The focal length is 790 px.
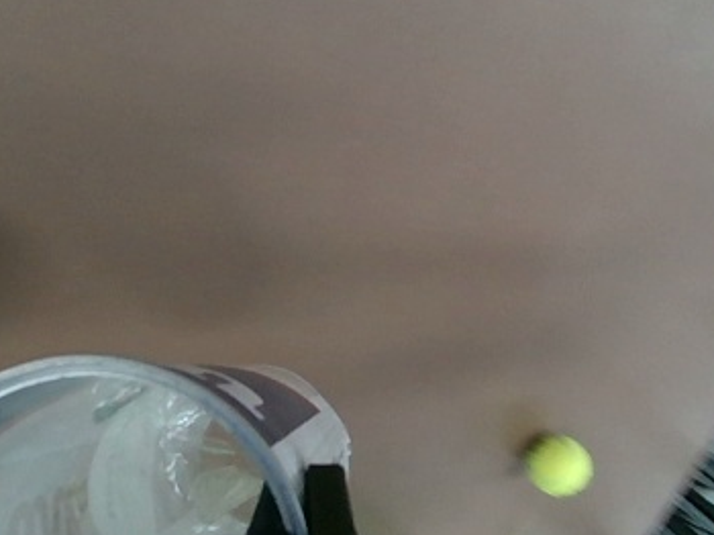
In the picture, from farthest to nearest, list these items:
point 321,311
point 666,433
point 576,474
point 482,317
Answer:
point 666,433 > point 576,474 > point 482,317 > point 321,311

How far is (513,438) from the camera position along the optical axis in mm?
879

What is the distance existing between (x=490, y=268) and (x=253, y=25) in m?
0.335

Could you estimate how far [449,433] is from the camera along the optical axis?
789 millimetres

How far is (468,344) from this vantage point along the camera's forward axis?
2.350ft

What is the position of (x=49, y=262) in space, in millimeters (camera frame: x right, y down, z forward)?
(-162, -3, 416)

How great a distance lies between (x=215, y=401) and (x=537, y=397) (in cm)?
75.7

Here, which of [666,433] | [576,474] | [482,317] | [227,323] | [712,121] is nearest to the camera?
[227,323]

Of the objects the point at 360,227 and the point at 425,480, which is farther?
the point at 425,480

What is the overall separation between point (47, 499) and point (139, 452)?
28 millimetres

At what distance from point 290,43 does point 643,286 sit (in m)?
0.590

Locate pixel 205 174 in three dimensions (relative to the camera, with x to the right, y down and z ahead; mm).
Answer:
(-86, -53, 446)

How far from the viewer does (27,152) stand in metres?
0.377

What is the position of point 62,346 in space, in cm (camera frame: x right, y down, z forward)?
(-16.7, 4.4, 45.0)

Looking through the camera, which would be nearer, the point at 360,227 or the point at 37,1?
the point at 37,1

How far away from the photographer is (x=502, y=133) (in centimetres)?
58.5

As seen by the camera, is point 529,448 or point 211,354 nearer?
point 211,354

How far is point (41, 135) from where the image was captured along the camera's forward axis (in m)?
0.377

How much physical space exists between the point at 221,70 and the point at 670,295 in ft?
2.286

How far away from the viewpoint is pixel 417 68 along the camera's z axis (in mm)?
499

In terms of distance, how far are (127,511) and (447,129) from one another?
0.391 metres

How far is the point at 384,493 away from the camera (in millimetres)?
772

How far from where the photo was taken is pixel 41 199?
394mm
